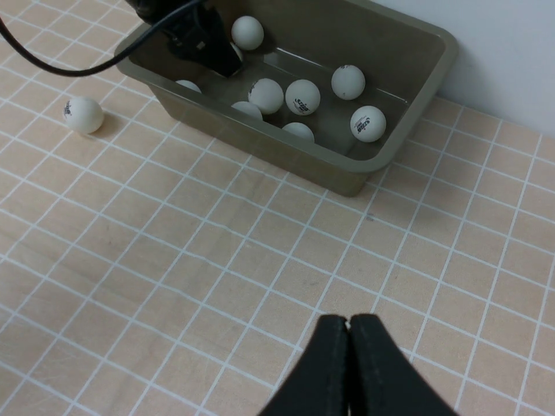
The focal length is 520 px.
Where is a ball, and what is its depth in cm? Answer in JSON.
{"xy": [367, 120], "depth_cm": 56.6}
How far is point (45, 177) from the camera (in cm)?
55.0
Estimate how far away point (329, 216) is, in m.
0.540
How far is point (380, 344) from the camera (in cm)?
9.9
